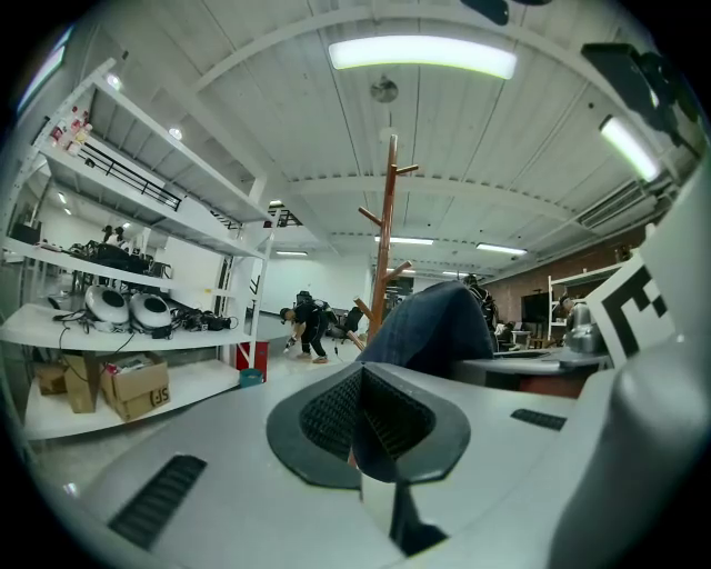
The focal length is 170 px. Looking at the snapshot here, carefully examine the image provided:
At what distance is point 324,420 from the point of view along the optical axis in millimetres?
68

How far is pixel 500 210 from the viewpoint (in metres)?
2.220

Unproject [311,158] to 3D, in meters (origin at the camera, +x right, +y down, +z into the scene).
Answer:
(-0.625, -1.691, 1.921)

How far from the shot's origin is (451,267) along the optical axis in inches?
194.09

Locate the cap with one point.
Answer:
[439, 328]

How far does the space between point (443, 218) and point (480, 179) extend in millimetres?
1130

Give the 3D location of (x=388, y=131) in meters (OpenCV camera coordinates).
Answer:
(0.267, -1.338, 1.170)

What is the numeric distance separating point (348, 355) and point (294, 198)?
319.8 cm

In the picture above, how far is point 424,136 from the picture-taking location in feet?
4.549

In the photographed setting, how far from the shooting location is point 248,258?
1.811 metres

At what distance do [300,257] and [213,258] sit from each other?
2.384m

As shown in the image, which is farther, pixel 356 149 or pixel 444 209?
pixel 444 209

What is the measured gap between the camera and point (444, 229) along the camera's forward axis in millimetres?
3287

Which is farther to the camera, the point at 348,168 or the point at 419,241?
the point at 419,241

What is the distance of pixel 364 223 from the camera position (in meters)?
3.583

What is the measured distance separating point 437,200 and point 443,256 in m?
2.580

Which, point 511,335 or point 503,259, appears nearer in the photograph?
point 511,335

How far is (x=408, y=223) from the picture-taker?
333.5cm
